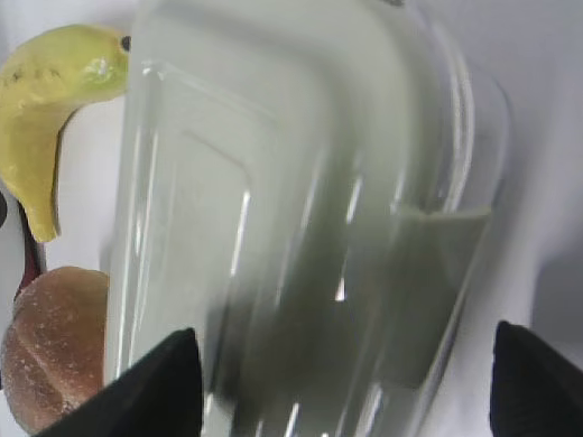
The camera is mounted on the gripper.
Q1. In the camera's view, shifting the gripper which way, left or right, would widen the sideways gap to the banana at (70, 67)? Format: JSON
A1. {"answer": "right"}

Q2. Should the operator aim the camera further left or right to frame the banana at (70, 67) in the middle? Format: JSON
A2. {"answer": "left"}

